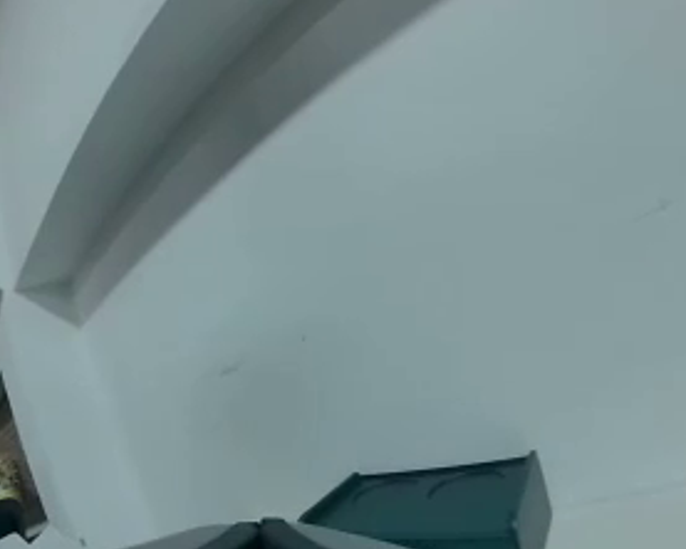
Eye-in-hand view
Q: Give me the depth of the point at (x=486, y=382).
A: 15.5 in
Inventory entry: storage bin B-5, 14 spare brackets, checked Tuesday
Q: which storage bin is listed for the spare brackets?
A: The spare brackets are listed in bin B-5.
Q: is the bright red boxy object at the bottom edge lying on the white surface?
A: The boxy object at the bottom isn't red, it's dark green.
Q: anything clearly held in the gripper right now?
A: Nothing clearly visible in its grip
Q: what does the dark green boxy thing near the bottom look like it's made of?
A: Plastic, by the look of it
